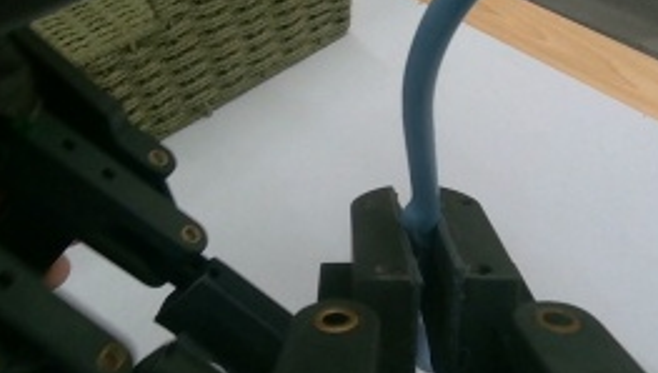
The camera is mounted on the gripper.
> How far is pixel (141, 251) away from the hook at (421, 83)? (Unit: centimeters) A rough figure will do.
Just about 9cm.
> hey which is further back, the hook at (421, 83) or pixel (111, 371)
Pixel (111, 371), I'd say.
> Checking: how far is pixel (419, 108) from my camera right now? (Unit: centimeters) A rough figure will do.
Its depth is about 8cm.
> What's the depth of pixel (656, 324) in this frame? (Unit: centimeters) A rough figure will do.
It's 26cm away.
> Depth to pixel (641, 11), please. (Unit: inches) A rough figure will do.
Pixel (641, 11) sits about 60in away.
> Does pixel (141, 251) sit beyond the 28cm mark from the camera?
no
